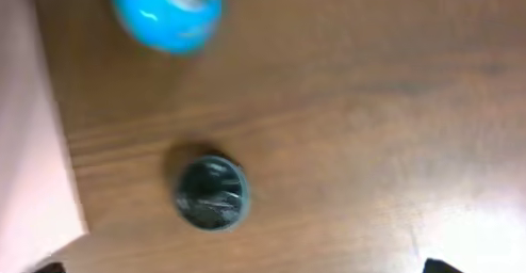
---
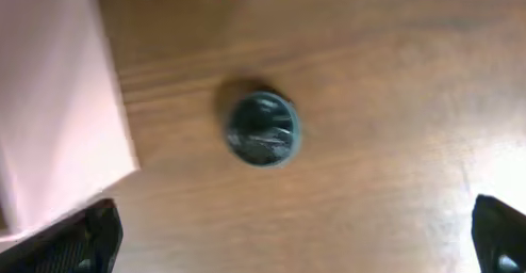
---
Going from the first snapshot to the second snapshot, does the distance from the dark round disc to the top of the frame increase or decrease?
decrease
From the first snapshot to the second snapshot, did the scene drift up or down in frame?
up
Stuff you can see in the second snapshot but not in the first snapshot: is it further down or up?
down
